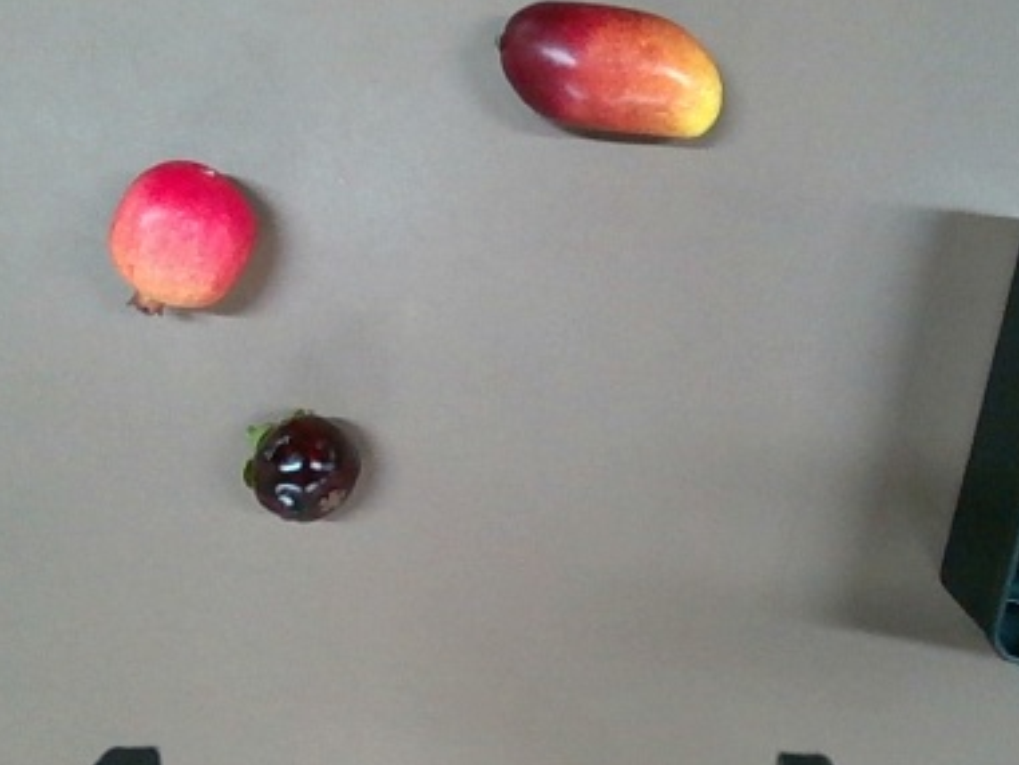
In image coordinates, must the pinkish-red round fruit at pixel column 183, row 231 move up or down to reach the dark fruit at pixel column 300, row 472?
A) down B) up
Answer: A)
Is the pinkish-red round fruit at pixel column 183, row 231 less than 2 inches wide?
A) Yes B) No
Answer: B)
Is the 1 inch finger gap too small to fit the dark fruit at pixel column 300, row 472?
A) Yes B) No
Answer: A)
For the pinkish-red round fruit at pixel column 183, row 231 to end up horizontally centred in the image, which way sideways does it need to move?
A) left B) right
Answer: B)
